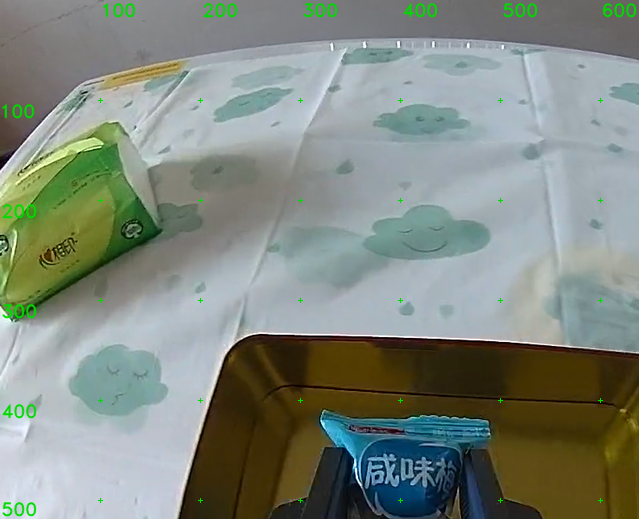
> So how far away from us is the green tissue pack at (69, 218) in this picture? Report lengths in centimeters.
29.8 cm.
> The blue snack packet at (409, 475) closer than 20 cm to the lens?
Yes.
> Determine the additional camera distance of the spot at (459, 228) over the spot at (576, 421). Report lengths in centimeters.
8.9 cm.
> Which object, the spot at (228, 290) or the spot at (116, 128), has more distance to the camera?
The spot at (116, 128).
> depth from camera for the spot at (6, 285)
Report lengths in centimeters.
29.5 cm.
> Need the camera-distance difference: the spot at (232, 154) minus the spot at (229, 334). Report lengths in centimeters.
11.3 cm.
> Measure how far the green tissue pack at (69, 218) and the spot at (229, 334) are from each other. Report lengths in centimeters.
14.1 cm.
